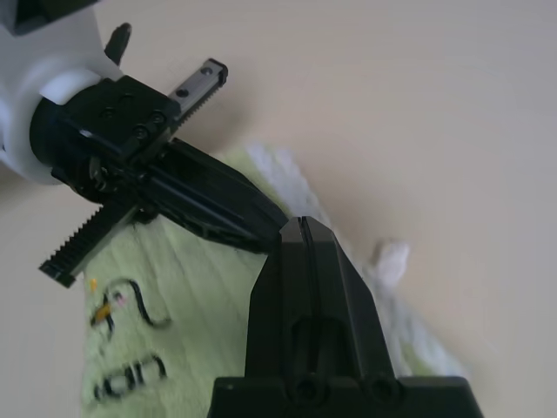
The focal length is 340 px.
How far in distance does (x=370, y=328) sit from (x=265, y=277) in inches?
1.32

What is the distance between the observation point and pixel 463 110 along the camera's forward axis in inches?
8.17

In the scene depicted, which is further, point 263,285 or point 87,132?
point 87,132

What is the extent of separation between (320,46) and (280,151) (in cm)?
12.0

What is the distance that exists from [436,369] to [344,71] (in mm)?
208

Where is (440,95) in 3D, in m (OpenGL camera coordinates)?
(0.109, 0.074, -0.219)

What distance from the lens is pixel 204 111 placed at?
266 mm

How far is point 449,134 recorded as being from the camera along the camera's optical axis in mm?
199

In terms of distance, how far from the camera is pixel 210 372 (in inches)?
5.81

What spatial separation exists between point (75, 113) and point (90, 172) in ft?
0.087

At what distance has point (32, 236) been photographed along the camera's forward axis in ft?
0.748

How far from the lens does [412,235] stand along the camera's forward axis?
0.555 feet

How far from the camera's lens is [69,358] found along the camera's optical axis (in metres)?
0.174

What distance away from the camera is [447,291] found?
151 millimetres

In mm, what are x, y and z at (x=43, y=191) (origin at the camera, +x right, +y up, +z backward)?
(-172, 13, -253)

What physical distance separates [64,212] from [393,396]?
244 mm

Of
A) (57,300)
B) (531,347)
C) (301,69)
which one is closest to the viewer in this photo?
(531,347)

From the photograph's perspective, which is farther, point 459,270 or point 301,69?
point 301,69

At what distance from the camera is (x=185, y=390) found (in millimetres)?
144

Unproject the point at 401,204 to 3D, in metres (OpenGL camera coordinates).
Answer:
(0.068, 0.002, -0.180)

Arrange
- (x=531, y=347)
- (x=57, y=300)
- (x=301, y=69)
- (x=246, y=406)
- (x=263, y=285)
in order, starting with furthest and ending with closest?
(x=301, y=69)
(x=57, y=300)
(x=531, y=347)
(x=263, y=285)
(x=246, y=406)

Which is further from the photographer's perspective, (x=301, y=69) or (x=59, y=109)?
(x=301, y=69)
